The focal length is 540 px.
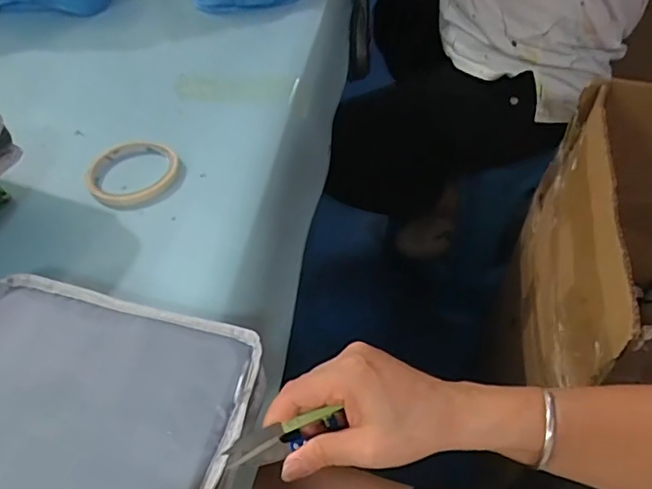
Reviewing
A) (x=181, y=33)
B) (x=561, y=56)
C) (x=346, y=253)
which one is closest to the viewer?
(x=181, y=33)

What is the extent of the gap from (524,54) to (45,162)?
2.159 feet

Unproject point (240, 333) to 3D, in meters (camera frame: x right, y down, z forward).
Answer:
(-0.063, 0.066, 0.405)

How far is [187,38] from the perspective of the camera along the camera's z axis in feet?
2.240

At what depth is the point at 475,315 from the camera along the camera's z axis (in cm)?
122.0

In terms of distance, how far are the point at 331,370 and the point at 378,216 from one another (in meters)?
0.776

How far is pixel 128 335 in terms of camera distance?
0.397 metres

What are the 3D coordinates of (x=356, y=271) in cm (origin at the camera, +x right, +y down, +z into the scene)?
(7.0, 6.1, 123.9)

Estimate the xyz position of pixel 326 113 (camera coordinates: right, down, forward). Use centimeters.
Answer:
(0.1, -17.2, 71.3)

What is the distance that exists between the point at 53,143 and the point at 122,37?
0.647 ft

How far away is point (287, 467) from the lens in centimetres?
34.8

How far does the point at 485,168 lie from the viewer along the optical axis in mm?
966

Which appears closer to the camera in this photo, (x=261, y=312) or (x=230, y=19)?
(x=261, y=312)

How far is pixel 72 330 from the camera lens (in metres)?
0.398

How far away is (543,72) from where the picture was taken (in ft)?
2.687

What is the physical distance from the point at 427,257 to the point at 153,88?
2.361 ft

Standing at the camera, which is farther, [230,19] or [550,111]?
[550,111]

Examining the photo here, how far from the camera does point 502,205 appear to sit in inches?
40.76

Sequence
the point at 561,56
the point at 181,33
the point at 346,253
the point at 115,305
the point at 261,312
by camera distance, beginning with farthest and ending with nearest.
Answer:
the point at 346,253
the point at 561,56
the point at 181,33
the point at 261,312
the point at 115,305

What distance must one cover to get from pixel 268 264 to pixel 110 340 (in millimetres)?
175

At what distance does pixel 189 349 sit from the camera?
1.290 feet

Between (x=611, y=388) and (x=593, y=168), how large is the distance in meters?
0.321

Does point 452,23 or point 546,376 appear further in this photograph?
point 452,23
